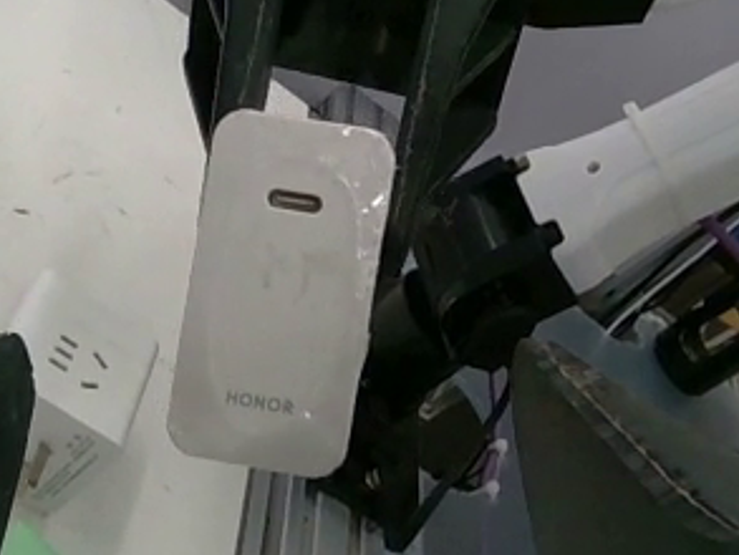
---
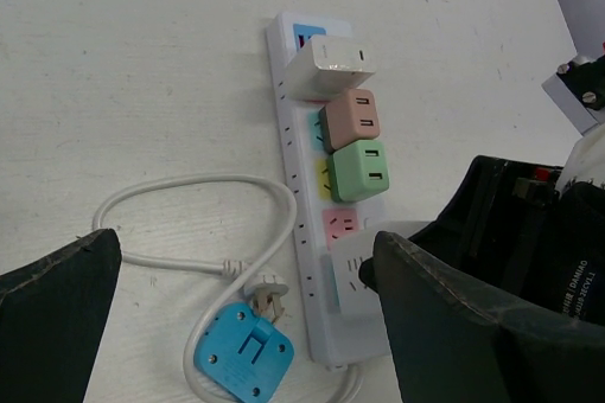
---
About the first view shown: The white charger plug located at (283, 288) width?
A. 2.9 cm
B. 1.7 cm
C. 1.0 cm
A
